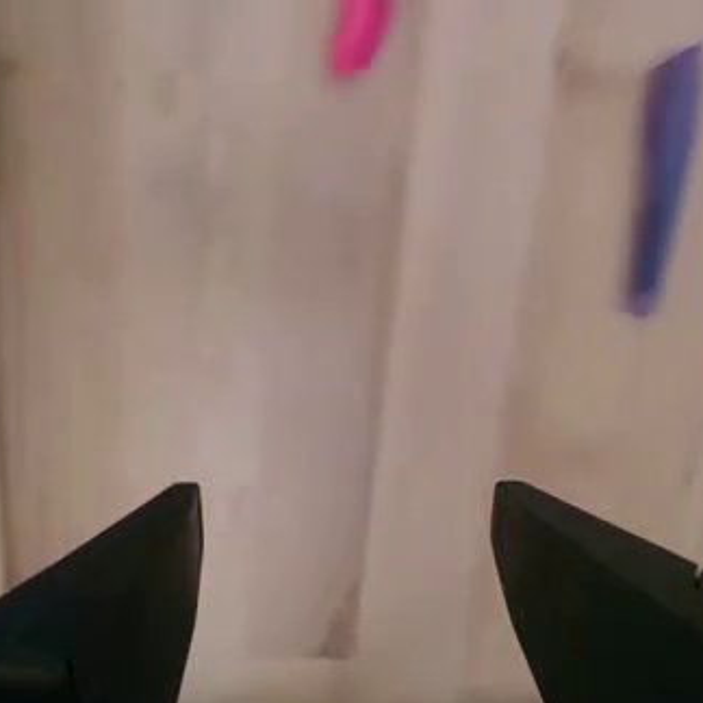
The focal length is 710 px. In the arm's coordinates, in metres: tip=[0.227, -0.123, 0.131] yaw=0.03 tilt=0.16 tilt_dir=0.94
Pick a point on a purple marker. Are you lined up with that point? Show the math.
Purple marker: at (678, 77)
Going straight down, the gripper lands at: (279, 361)
Gap right in the picture ≈ 0.132 m
Gap up in the picture ≈ 0.094 m
Picture right, in the arm's axes = (cos(yaw), sin(yaw)) = (cos(0.03), sin(0.03)) = (1.000, 0.030)
Picture up, in the arm's axes = (-sin(yaw), cos(yaw)) = (-0.030, 1.000)
Move = gap right × picture right + gap up × picture up = 0.132 × (1.000, 0.030) + 0.094 × (-0.030, 1.000) = (0.129, 0.098) m
New position = tip + move = (0.227, -0.123) + (0.129, 0.098) = (0.356, -0.025) m
Distance to move = √(0.129² + 0.098²) = 0.162 m
Lined up (within 0.02 m)? 0.162 ≥ 0.02, so no
